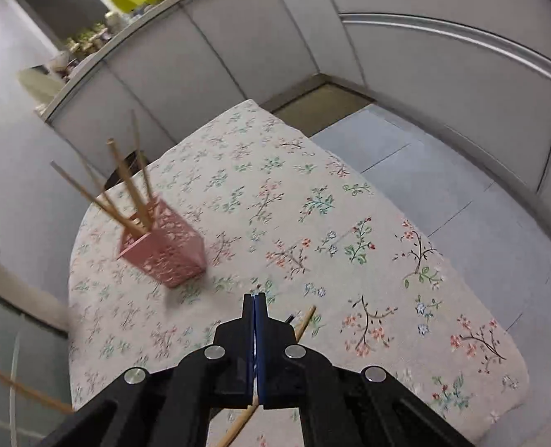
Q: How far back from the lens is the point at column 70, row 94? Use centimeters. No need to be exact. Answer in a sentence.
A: As far as I can tell, the point at column 70, row 94 is 74 centimetres from the camera.
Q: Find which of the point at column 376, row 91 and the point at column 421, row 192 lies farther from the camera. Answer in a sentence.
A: Looking at the point at column 376, row 91 and the point at column 421, row 192, the one further back is the point at column 376, row 91.
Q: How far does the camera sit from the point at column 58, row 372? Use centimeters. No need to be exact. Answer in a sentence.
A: The point at column 58, row 372 is at a depth of 31 centimetres.
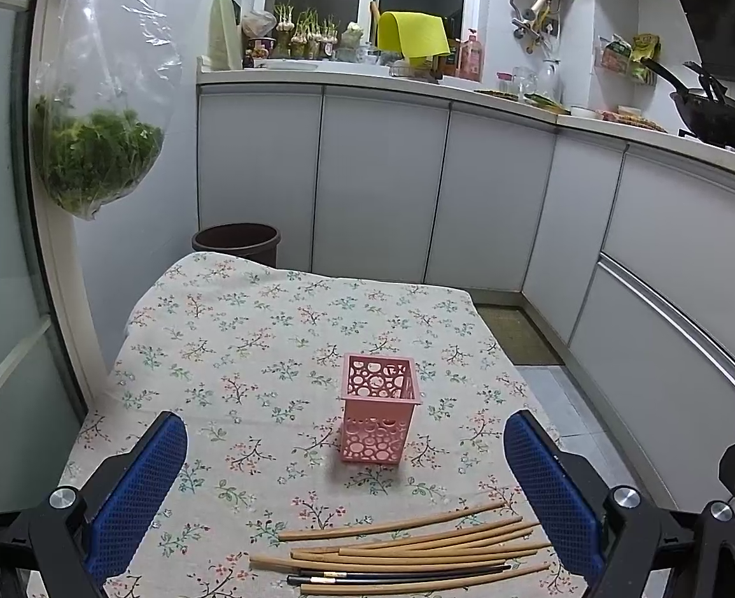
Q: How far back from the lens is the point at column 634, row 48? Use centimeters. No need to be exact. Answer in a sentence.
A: As far as I can tell, the point at column 634, row 48 is 113 centimetres from the camera.
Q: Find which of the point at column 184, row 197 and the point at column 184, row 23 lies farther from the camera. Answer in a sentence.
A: Looking at the point at column 184, row 197 and the point at column 184, row 23, the one further back is the point at column 184, row 197.
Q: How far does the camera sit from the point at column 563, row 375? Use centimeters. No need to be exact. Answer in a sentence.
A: The point at column 563, row 375 is at a depth of 112 centimetres.
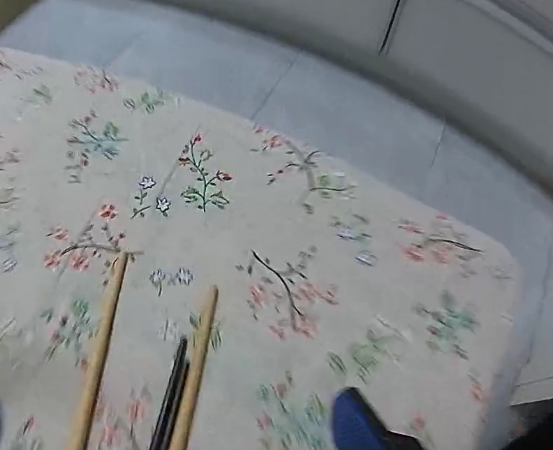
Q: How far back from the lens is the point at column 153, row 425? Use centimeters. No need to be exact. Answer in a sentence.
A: As far as I can tell, the point at column 153, row 425 is 20 centimetres from the camera.
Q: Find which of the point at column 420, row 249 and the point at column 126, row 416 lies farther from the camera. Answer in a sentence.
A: Looking at the point at column 420, row 249 and the point at column 126, row 416, the one further back is the point at column 420, row 249.
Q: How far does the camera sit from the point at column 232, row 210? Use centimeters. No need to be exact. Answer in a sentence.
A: The point at column 232, row 210 is at a depth of 25 centimetres.
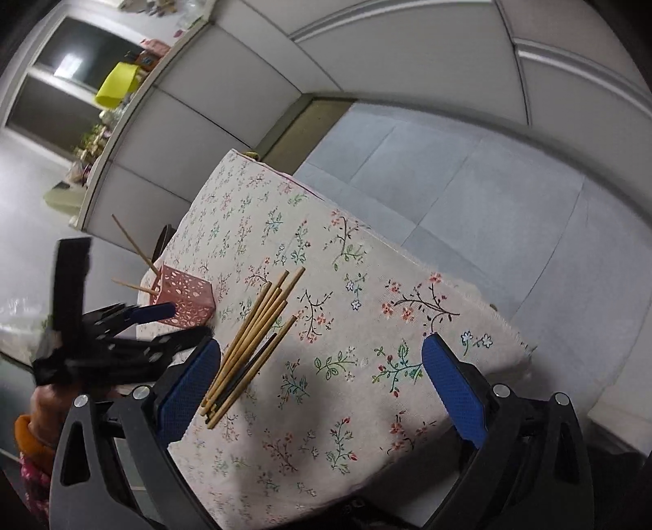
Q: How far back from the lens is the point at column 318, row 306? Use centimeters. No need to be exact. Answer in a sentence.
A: As far as I can tell, the point at column 318, row 306 is 24 centimetres from the camera.
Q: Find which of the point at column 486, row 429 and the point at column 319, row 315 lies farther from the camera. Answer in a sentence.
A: Looking at the point at column 486, row 429 and the point at column 319, row 315, the one further back is the point at column 319, row 315.
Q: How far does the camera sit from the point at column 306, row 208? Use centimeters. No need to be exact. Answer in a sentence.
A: The point at column 306, row 208 is at a depth of 30 centimetres.
